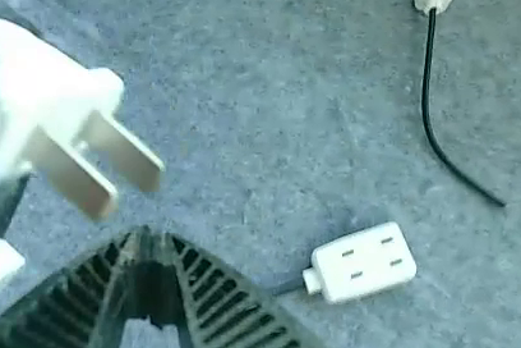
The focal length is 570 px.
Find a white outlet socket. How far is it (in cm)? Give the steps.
Location: (360, 262)
Edges: (304, 284), (408, 247)
Apparent size = √((408 - 304)² + (284 - 247)²) = 110 px
True size ≈ 5.8 cm
Depth = focal length · true size / apparent size = 570 · 5.8 / 110 = 30.1 cm
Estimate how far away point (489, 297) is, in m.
0.32
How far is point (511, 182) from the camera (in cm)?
33.4
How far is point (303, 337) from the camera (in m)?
0.09
